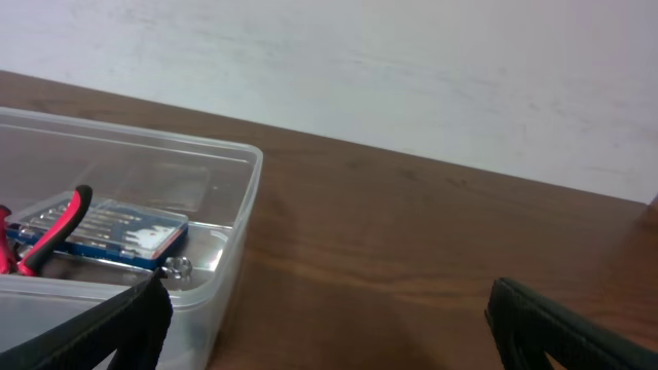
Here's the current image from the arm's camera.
Question: Can you tell how far the spot at pixel (x=342, y=104) is from the camera? A rough figure will do. Reply in plain English.
Answer: Estimated at 57cm.

Question: From where this photo was taken, how far away is the spot at pixel (x=594, y=159)? A rough figure will do. Reply in plain English.
Answer: I'd say 57cm.

Question: What's the z-distance of the spot at pixel (x=363, y=221) from the camera? A rough figure will do. Reply in plain English.
Answer: It's roughly 42cm from the lens.

Question: I'd like the distance from the camera to the spot at pixel (x=593, y=247). A rough figure will do. Reply in plain English.
Answer: Around 46cm.

Question: How much is the distance from the spot at pixel (x=140, y=354) to the spot at pixel (x=372, y=64)? A rough figure will do. Reply in plain English.
Answer: Roughly 51cm in a straight line.

Question: Measured from the camera, is the spot at pixel (x=140, y=354) farther than the spot at pixel (x=657, y=131)?
Answer: no

